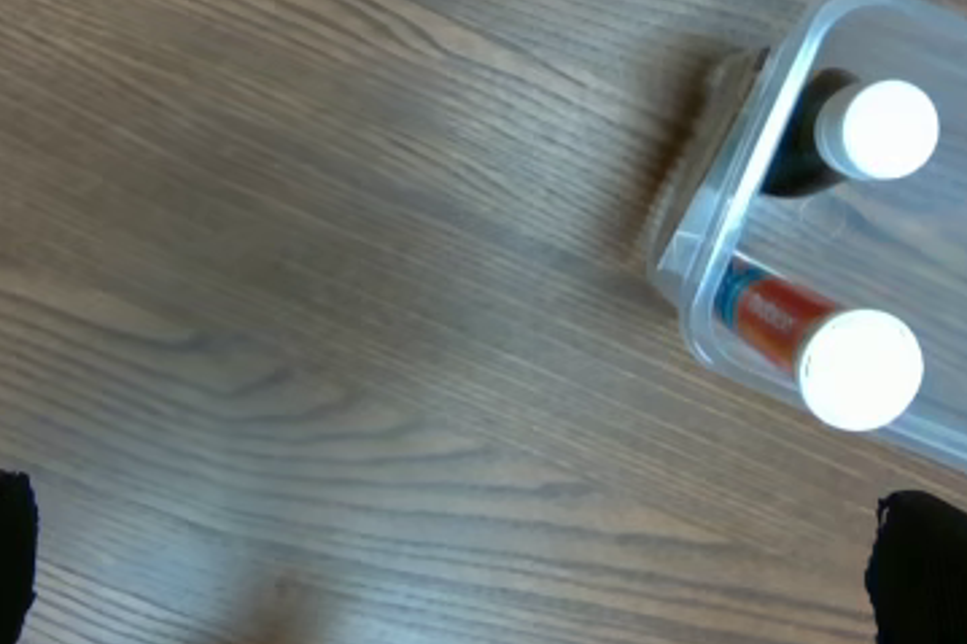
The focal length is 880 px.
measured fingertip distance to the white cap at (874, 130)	0.213 meters.
